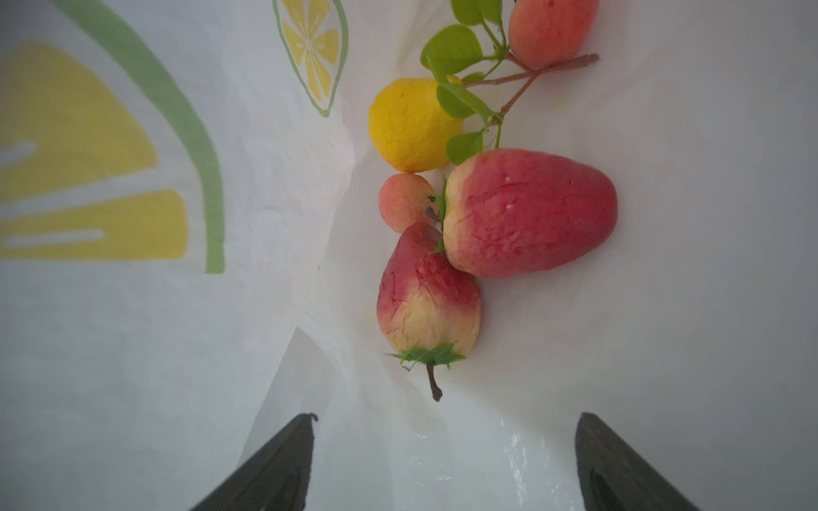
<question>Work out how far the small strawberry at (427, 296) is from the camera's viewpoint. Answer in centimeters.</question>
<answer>Roughly 13.5 cm</answer>
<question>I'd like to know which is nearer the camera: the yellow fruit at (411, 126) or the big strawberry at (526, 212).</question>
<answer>The big strawberry</answer>
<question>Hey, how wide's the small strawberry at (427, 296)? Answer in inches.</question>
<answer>Roughly 2.1 in</answer>
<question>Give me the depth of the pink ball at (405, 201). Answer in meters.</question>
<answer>Roughly 0.181 m</answer>
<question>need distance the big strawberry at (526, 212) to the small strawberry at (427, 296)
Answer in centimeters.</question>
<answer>Roughly 5.6 cm</answer>
